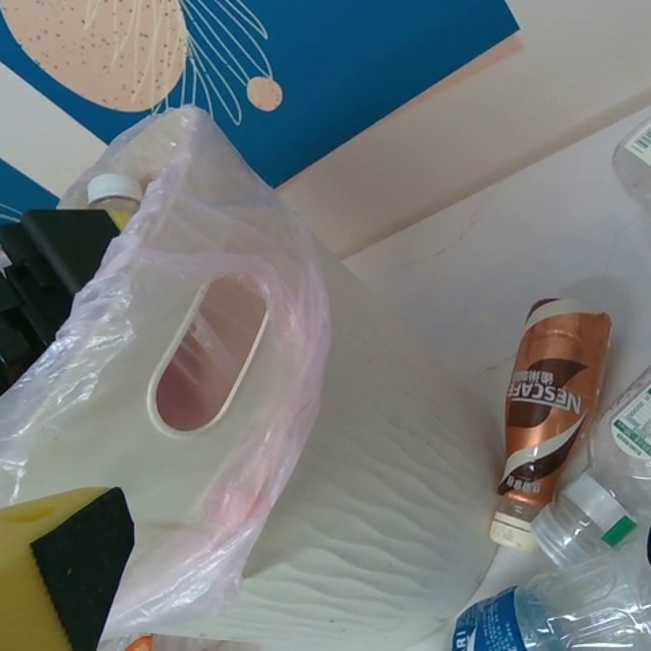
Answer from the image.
1. right or left: where does the thin plastic liner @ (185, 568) have to go to get to the brown bottle?
1) left
2) right
2
2. Which side of the image would the brown bottle move toward on its way to the white cap @ (103, 186), the left or the right?
1) left
2) right
1
3. When the brown bottle is the comparison point, does the thin plastic liner sit closer to the camera or farther from it?
1) closer
2) farther
1
4. To head to the white cap @ (103, 186), should the thin plastic liner move down or up in the image?
1) down
2) up
2
